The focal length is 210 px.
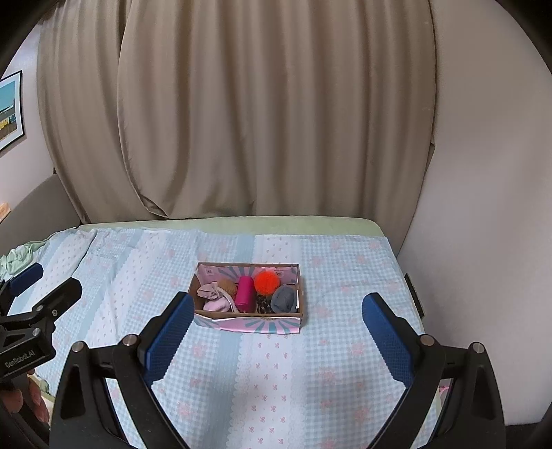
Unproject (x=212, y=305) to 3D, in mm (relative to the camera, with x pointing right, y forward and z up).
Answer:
(-189, 579, -209)

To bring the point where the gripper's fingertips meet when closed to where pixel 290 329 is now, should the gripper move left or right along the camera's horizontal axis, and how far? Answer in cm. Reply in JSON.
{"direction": "right", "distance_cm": 3.8}

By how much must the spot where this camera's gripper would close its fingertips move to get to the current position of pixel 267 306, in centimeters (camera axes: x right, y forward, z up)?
(-2.6, 45.2, -17.2)

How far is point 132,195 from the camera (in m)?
0.890

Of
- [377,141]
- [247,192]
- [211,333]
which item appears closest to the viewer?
[211,333]

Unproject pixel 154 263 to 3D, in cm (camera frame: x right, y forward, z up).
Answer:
(-50.3, 76.0, -12.0)

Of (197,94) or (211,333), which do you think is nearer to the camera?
(211,333)

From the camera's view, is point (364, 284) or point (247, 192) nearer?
point (364, 284)

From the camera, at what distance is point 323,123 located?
73.9 centimetres

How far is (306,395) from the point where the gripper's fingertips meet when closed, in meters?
0.467

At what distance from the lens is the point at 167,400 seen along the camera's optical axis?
1.224 ft

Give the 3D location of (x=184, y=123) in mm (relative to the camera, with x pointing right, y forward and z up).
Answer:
(-372, 710, 443)

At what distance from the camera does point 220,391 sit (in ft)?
1.377

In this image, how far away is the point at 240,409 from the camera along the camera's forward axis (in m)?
0.382

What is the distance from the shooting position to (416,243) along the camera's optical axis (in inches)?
34.77

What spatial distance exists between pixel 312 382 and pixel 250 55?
1.038m

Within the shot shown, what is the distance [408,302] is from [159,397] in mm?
821

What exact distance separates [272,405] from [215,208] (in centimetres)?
84.7

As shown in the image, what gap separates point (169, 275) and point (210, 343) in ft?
1.070

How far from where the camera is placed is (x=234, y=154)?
0.819 meters

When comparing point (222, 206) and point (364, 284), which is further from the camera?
point (222, 206)

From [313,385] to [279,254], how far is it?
484 millimetres

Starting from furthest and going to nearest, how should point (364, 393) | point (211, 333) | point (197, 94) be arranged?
point (197, 94) → point (211, 333) → point (364, 393)

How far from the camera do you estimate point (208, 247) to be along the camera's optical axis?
826 mm

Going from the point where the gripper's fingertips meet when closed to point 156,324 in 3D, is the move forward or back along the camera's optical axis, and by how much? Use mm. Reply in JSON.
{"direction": "back", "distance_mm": 57}

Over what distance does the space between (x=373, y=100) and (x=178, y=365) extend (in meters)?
1.142

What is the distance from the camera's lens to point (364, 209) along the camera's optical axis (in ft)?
3.311
